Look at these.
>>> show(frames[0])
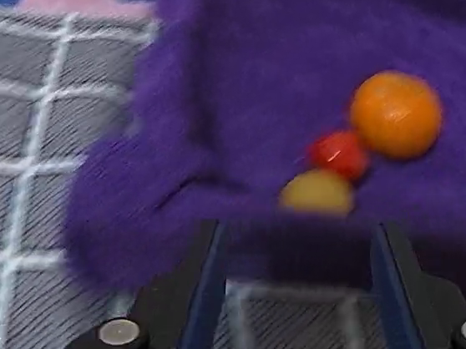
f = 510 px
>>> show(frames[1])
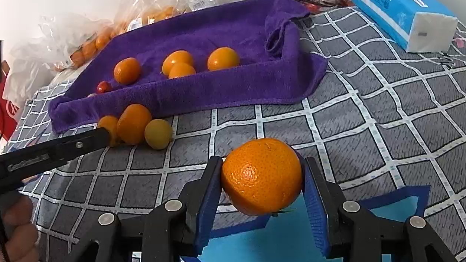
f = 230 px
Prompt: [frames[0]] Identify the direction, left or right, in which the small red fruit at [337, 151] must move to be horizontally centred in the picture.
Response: left

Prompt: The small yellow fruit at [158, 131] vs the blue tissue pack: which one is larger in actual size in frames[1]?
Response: the blue tissue pack

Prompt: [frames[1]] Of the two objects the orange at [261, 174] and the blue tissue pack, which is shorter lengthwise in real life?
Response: the orange

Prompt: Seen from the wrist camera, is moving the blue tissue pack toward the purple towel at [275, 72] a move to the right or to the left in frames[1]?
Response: left

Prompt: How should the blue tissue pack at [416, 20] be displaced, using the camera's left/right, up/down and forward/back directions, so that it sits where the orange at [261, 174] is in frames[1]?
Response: 16.3 centimeters left, 12.0 centimeters down, 9.1 centimeters back

